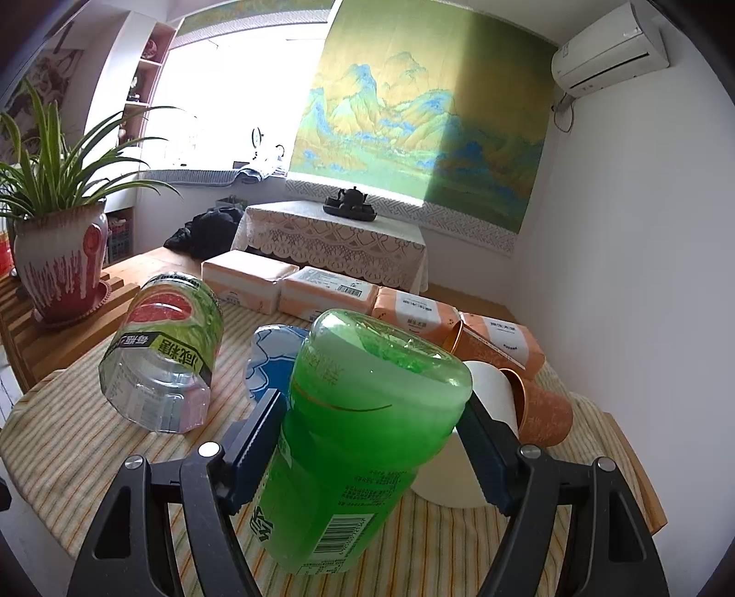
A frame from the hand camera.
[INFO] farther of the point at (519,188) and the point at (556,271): the point at (519,188)
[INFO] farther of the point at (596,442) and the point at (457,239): the point at (457,239)
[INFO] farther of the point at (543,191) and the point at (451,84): the point at (543,191)
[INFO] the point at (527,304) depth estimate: 1.44 meters
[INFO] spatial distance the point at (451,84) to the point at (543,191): 0.86 meters
